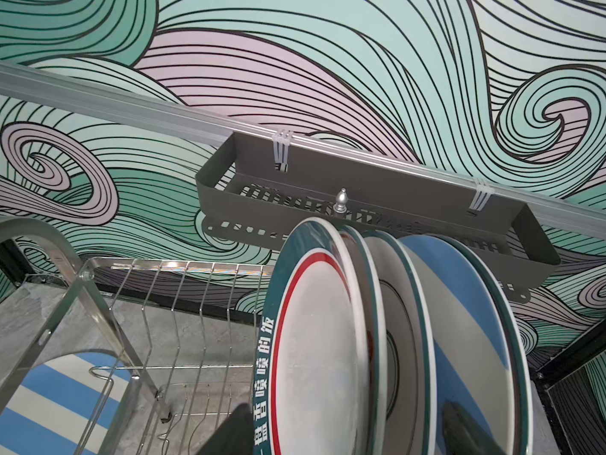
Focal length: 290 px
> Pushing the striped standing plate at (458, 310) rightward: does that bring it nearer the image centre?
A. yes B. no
B
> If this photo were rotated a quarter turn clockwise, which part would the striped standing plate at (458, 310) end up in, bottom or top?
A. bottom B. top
A
